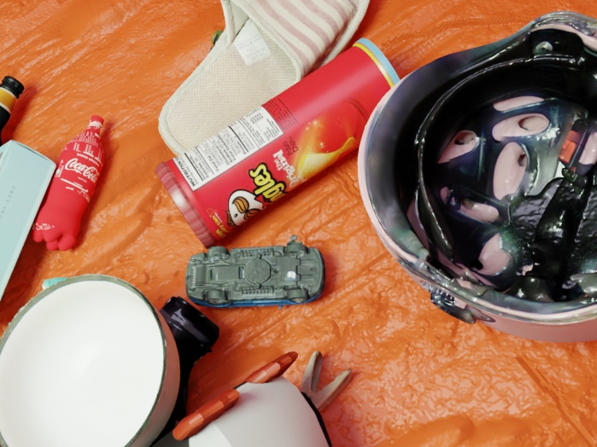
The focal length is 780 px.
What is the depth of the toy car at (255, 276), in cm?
66.9
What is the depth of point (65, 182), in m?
0.74
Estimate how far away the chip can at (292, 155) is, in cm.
68.9
